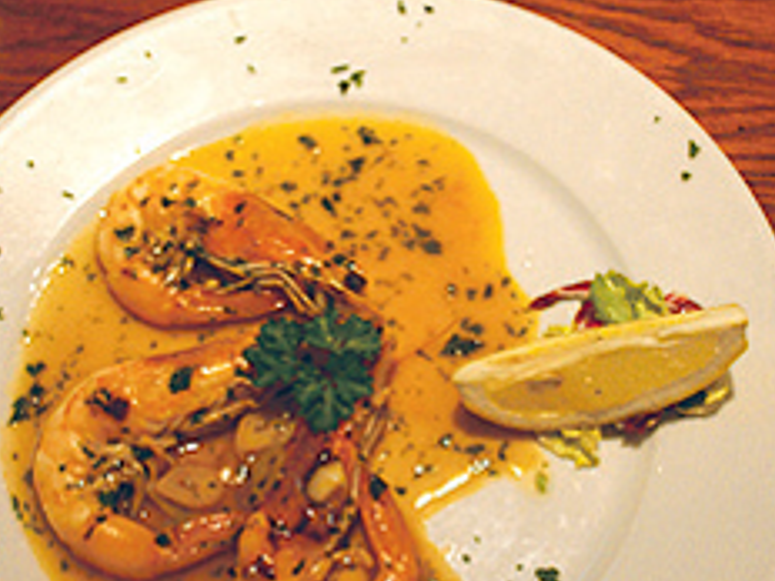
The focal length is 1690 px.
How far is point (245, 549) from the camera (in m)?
0.46
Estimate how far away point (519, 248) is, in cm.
51.5
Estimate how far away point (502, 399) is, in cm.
47.0
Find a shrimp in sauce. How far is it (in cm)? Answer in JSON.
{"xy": [325, 569], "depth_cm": 46.7}
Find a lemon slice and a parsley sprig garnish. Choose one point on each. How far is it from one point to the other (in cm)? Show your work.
Lemon slice: at (606, 372), depth ≈ 45.9 cm
Parsley sprig garnish: at (315, 365), depth ≈ 47.5 cm
Offset in the image plane ≈ 7.9 cm
Depth offset = 47.5 − 45.9 = 1.6 cm
Distance = √(offset in the image plane² + depth offset²) = √(7.9² + 1.6²) = 8.1 cm
